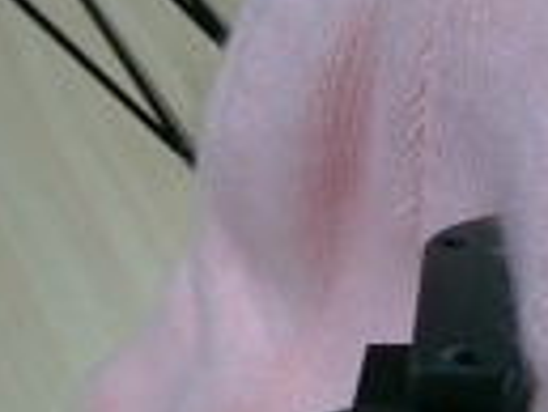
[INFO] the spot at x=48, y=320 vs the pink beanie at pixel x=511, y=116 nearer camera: The pink beanie at pixel x=511, y=116
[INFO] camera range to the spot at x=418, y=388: 3.0in
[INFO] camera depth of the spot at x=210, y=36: 12.9in
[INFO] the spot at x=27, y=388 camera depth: 12.0in
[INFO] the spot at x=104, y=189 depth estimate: 12.8in
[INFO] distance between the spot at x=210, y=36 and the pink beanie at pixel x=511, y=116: 9.8in
